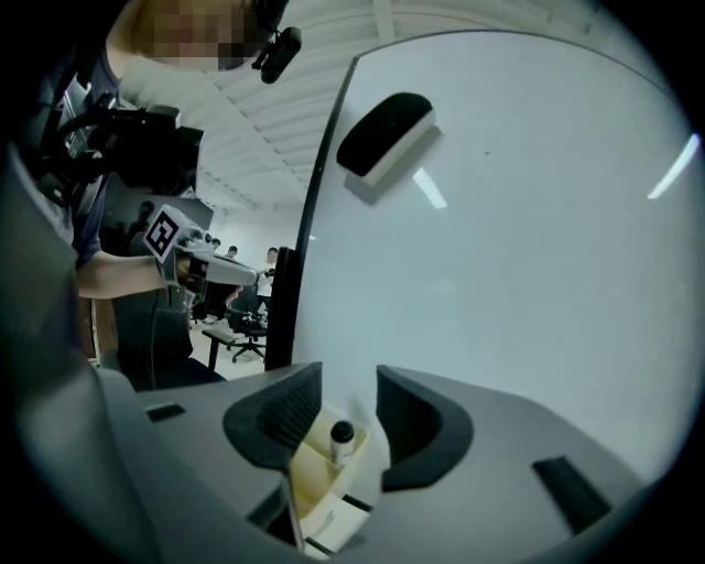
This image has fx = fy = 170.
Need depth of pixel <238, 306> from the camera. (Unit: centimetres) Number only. 205.7
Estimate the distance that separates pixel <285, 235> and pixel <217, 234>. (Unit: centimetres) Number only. 209.0
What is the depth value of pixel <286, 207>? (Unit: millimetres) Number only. 3500
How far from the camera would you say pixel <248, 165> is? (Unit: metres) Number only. 2.302
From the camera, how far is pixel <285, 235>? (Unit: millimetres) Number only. 3476
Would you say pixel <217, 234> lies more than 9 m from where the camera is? no
